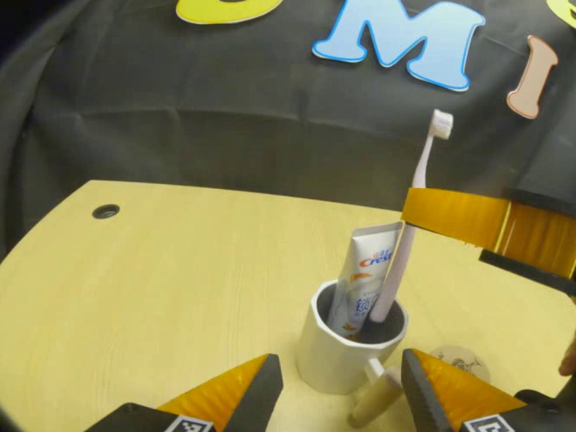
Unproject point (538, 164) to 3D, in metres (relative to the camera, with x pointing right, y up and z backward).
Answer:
(0.754, 0.218, -0.575)

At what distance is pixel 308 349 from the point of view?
0.701ft

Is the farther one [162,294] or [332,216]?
[332,216]

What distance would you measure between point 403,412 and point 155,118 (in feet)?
2.604

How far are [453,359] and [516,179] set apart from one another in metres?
0.678

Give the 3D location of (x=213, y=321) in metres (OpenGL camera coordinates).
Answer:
(-0.093, -0.136, -0.293)

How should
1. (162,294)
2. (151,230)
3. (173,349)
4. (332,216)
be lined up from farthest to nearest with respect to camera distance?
1. (332,216)
2. (151,230)
3. (162,294)
4. (173,349)

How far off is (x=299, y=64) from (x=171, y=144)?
366 millimetres

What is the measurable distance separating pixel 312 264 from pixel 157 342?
0.885 feet

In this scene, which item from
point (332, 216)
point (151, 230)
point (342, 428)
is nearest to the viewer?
point (342, 428)

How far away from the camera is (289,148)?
62.3 centimetres

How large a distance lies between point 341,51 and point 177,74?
384mm

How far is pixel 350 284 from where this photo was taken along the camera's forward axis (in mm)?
193

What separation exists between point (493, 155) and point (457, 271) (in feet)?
1.355

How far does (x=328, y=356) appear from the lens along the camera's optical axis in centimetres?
19.4

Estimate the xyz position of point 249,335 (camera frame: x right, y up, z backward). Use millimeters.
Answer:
(-50, -151, -284)

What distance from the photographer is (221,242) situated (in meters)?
0.450

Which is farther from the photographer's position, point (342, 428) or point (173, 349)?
point (173, 349)

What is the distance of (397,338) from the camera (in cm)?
18.0

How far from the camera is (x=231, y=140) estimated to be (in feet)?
2.039

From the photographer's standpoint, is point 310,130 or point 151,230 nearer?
point 151,230

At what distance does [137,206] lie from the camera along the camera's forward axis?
0.524 metres

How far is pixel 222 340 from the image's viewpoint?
10.62 inches
